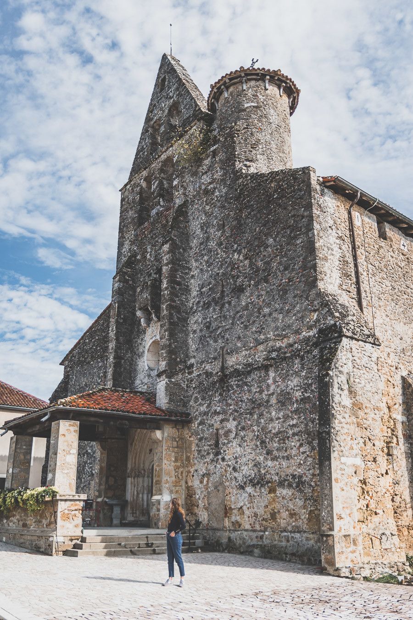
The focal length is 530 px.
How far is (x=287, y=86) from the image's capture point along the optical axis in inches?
693

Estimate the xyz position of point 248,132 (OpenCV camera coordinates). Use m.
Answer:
(1.29, -5.52, 16.39)

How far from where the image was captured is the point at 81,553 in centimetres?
1112

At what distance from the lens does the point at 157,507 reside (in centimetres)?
1403

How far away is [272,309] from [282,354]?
1286mm

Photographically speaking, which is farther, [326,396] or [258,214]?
[258,214]

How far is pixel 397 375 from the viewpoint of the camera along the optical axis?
12.9 meters

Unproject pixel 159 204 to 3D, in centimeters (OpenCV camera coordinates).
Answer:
(-173, -393, 1955)

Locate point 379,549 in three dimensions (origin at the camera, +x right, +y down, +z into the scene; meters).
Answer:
(3.44, 4.75, 10.45)

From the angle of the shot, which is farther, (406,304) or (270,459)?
(406,304)

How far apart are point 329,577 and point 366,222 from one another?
9.23 metres

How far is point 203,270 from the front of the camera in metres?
16.2

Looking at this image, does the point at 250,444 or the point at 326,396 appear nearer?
the point at 326,396

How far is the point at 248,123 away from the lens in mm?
16547

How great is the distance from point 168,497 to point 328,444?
19.2ft

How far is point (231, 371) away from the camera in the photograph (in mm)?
13891

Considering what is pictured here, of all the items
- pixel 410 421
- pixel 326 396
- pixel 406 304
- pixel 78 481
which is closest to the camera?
pixel 326 396

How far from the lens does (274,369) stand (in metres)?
12.5

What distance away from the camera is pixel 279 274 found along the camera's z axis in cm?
1311

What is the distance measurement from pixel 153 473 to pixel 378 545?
6.85m

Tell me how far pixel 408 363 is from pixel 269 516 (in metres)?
5.31

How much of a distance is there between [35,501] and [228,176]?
1043 centimetres

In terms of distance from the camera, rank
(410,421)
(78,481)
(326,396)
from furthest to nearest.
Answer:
(78,481) > (410,421) > (326,396)
